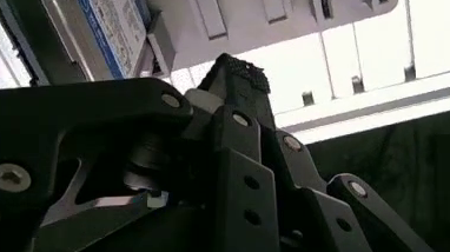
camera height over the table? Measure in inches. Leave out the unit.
12.8

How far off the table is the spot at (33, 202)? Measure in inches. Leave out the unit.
10.8

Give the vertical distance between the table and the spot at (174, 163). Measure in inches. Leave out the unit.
9.3

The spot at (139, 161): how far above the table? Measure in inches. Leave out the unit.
9.4

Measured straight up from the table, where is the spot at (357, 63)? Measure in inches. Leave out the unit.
0.0

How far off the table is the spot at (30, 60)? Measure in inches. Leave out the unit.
6.1

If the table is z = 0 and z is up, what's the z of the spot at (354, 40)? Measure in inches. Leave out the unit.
0.0

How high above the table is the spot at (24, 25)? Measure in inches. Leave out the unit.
6.1

